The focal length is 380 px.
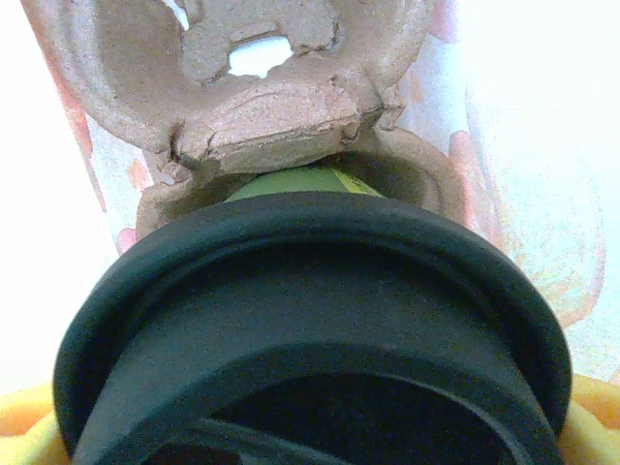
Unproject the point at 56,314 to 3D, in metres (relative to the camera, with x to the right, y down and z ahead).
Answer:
(-0.117, 0.038, 0.177)

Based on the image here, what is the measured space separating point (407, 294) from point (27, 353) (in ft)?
0.667

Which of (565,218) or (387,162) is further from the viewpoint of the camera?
(565,218)

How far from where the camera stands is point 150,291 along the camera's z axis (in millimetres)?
66

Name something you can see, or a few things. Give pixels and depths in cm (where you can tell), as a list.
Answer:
- brown pulp carrier [262,136]: 11.7 cm
- black-lidded dark-green paper cup [291,181]

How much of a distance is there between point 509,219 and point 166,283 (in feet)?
0.492

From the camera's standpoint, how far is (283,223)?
6.1 centimetres

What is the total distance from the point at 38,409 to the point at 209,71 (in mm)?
126

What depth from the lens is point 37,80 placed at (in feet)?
0.446

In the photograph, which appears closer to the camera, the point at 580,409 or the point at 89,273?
the point at 580,409

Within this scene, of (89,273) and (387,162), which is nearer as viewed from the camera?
(387,162)

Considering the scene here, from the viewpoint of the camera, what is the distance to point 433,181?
146 mm

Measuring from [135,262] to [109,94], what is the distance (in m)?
0.088

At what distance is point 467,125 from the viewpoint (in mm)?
153

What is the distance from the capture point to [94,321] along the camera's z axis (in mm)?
64

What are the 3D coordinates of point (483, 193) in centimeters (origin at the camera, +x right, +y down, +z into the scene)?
(7.6, -1.7, 16.1)

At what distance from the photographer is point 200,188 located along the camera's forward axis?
13.0cm

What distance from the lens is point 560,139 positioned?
0.155m
